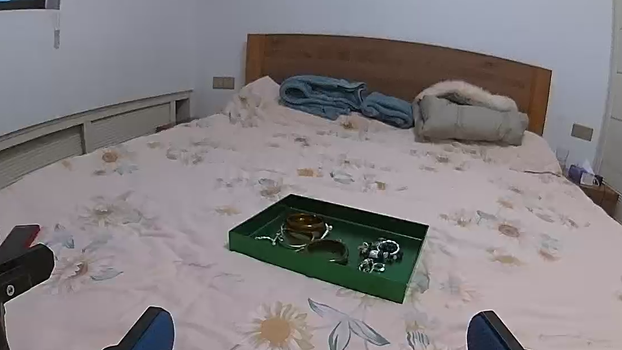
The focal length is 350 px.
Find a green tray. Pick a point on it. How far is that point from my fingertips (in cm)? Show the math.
Where the fingertips would meet: pixel (324, 304), depth ≈ 12.9 cm
Green tray: pixel (352, 224), depth ≈ 69.9 cm
Forward = object depth − fingertip depth = 69.9 − 12.9 = 57.0 cm
Right of the fingertips ≈ 6.1 cm
Down from the fingertips ≈ -0.4 cm
Distance = √(forward² + right² + down²) = √(57.0² + 6.1² + (-0.4)²) = 57.3 cm
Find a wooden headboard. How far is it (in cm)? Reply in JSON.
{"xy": [402, 69], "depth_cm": 184.0}
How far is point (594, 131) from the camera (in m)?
1.688
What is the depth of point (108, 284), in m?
0.444
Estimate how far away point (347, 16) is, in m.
1.847
